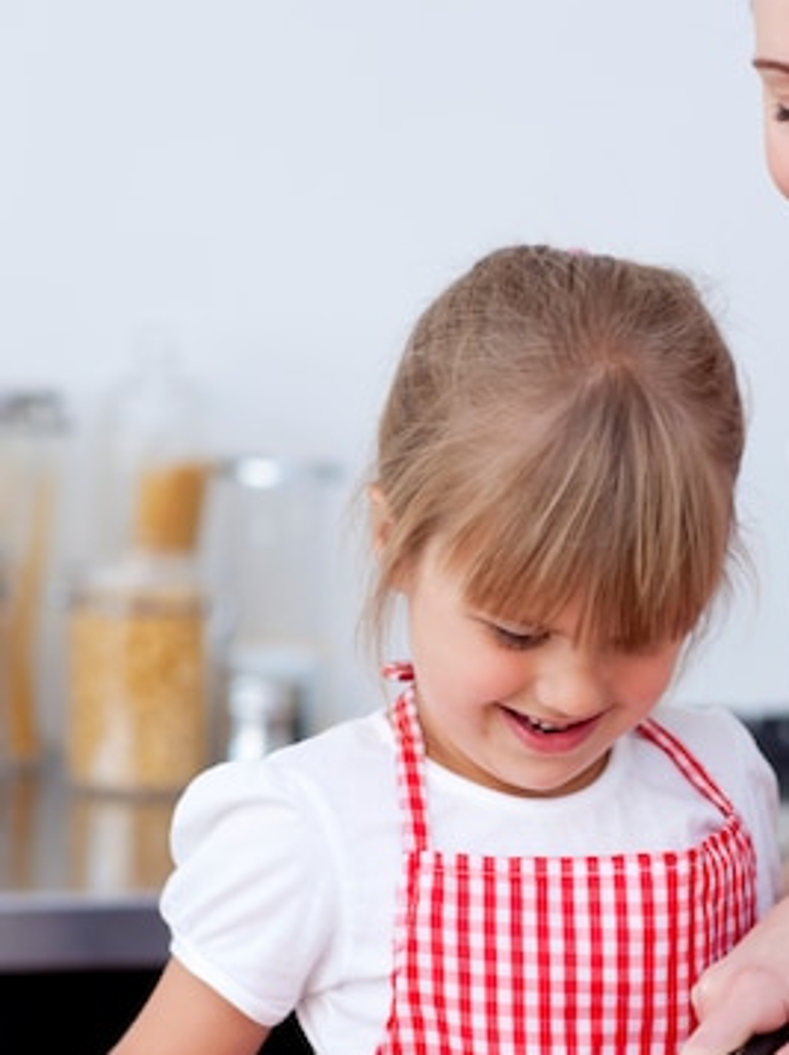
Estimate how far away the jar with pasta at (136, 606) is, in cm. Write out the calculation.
Edges: (147, 468), (144, 793)
Physical size ≈ 19.9 cm
Size in the image = sqrt((147 - 144)^2 + (793 - 468)^2) = 325 px
Focal length ≈ 4320 px
Distance = focal length * physical size / size in the image = 4320 * 19.9 / 325 = 264.5 cm
